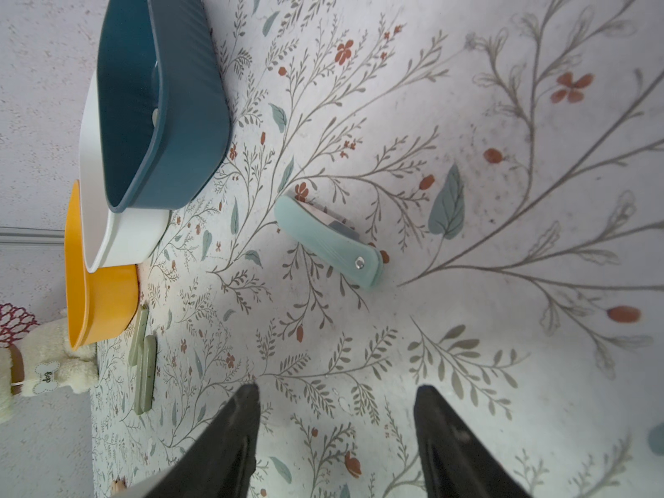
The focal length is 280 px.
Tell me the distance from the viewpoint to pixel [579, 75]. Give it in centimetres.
10.4
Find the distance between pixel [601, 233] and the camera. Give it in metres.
0.100
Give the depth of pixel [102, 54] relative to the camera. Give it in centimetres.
34.6
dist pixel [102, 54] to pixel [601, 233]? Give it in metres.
0.507
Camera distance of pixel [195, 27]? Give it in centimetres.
26.7
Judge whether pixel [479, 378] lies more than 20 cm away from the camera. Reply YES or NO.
NO
